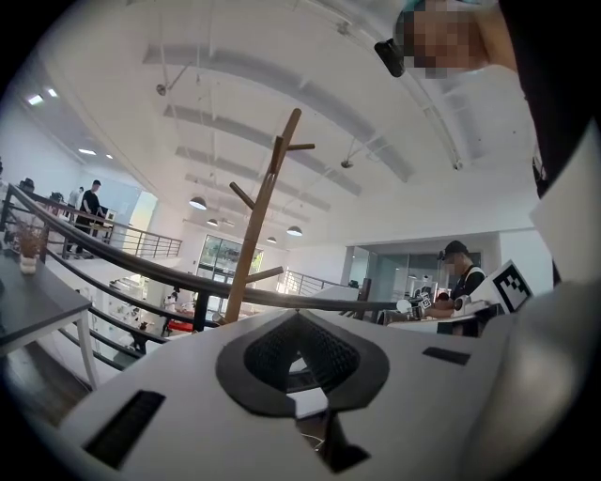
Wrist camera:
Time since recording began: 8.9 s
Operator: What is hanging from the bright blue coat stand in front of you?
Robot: The stand with pegs is brown, not bright blue, and nothing is hanging from it.
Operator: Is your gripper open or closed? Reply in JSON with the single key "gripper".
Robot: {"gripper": "closed"}
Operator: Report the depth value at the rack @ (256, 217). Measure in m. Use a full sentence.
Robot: The rack @ (256, 217) lies at roughly 0.31 metres from the camera.
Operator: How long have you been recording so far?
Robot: 8.9 s
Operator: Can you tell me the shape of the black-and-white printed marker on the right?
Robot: Square
